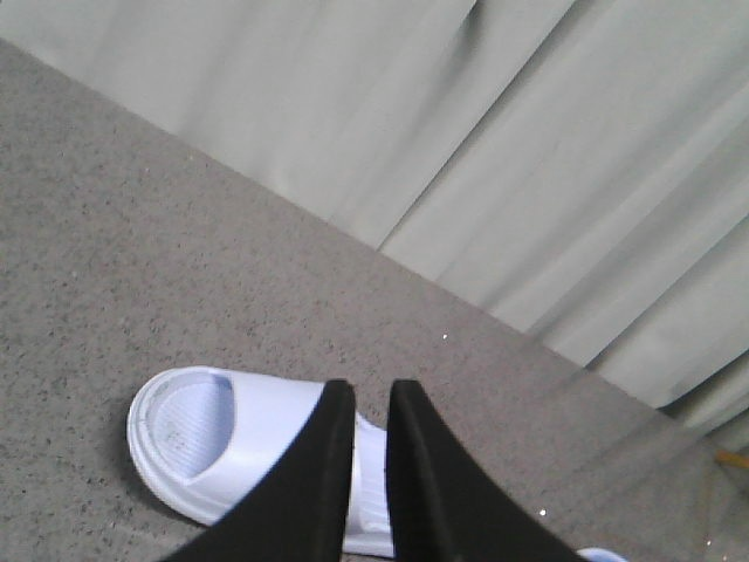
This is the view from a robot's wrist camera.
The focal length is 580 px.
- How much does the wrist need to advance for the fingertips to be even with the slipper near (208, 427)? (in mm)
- 182 mm
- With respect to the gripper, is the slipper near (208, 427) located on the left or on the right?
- Left
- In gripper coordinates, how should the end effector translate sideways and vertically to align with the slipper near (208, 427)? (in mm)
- Left by 93 mm, down by 136 mm
